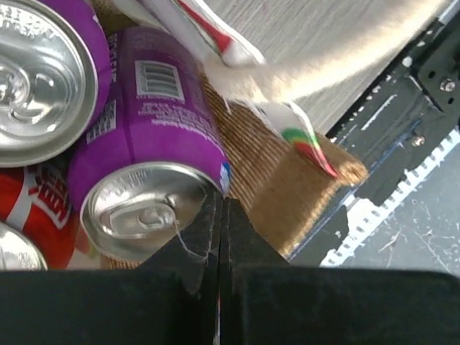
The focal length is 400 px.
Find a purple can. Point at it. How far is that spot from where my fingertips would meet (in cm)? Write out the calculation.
Where the fingertips would meet: at (218, 203), depth ≈ 14.9 cm
Purple can: at (147, 163), depth ≈ 13.0 cm
Ahead = object depth - fingertip depth = 13.0 - 14.9 = -1.9 cm
Right of the fingertips ≈ -2.3 cm
Down from the fingertips ≈ -1.5 cm
Distance = √(ahead² + right² + down²) = √((-1.9)² + (-2.3)² + (-1.5)²) = 3.3 cm
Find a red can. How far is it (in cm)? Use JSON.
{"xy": [26, 197], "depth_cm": 14.1}
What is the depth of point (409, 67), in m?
0.31
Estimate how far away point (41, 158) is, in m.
0.13
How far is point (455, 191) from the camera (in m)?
0.42
